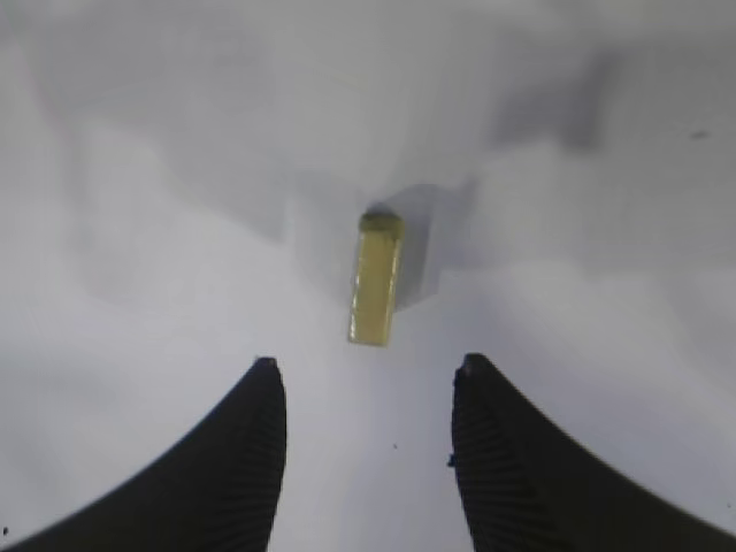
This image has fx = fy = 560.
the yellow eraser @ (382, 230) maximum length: 4 cm
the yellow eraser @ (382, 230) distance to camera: 15 cm
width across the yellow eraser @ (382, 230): 1 cm
